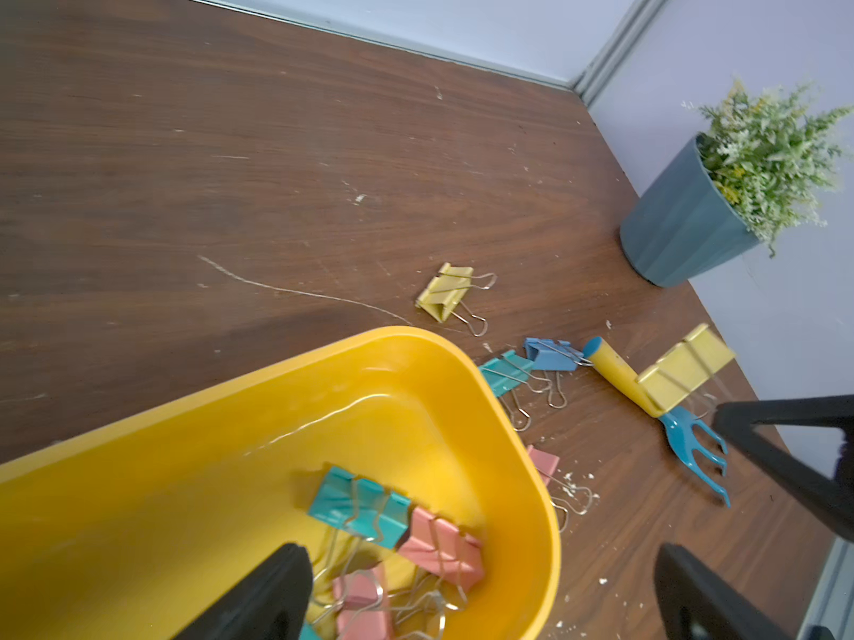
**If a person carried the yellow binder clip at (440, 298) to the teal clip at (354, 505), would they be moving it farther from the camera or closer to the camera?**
closer

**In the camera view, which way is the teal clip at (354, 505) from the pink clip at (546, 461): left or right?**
left

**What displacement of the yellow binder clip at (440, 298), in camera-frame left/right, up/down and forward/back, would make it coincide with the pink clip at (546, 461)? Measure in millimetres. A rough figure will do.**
right 83 / down 117 / back 18

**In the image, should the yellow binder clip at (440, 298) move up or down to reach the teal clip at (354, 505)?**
down

